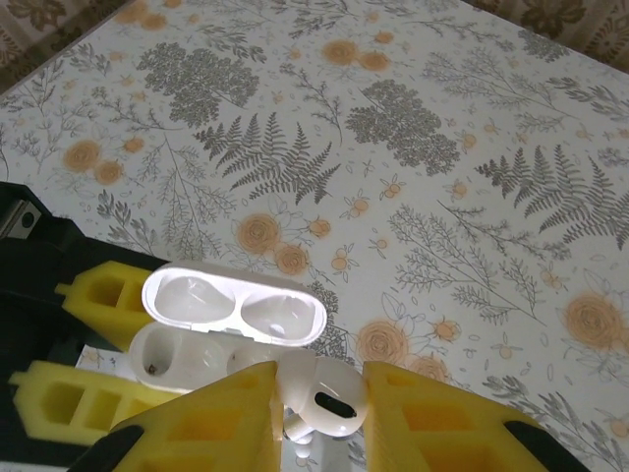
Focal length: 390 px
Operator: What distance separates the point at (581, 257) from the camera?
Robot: 0.331 m
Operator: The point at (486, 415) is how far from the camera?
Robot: 0.065 m
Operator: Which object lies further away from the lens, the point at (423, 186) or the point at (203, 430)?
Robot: The point at (423, 186)
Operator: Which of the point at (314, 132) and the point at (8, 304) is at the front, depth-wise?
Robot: The point at (8, 304)
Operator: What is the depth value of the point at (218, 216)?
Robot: 0.366 m
